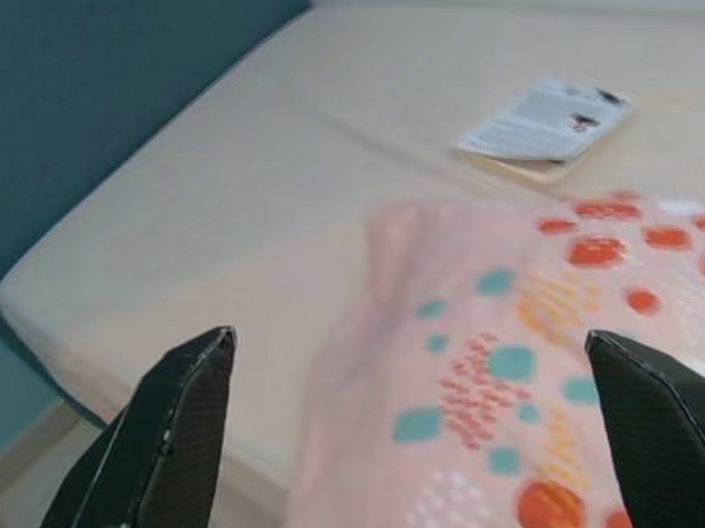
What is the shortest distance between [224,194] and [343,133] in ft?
0.628

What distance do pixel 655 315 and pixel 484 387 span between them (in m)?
0.112

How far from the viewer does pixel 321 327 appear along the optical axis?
615 mm

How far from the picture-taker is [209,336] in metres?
0.107

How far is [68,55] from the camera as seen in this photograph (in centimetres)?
87.5

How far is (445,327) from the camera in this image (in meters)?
0.417

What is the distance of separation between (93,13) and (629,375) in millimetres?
971

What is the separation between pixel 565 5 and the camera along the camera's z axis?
94.6 cm

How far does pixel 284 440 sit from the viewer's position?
20.83 inches

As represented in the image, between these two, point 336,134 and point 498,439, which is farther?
point 336,134

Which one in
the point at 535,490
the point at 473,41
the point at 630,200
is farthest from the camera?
the point at 473,41

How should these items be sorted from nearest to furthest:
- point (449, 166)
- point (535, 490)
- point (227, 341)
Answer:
point (227, 341), point (535, 490), point (449, 166)

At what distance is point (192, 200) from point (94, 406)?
309 mm

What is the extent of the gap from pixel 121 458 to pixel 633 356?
0.079 m

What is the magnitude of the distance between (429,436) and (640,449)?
0.951ft

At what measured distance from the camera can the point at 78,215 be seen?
0.915 meters

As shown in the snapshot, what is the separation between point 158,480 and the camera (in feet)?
0.242

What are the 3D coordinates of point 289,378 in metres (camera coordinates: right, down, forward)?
(-0.061, 0.111, 0.578)

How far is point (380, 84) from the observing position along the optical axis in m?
0.927

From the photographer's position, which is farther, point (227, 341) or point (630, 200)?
point (630, 200)

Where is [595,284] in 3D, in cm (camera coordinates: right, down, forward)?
(15.9, 1.4, 38.8)

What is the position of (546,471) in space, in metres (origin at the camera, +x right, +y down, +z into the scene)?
(0.107, 0.115, 0.328)

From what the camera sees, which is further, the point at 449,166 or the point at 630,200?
the point at 449,166
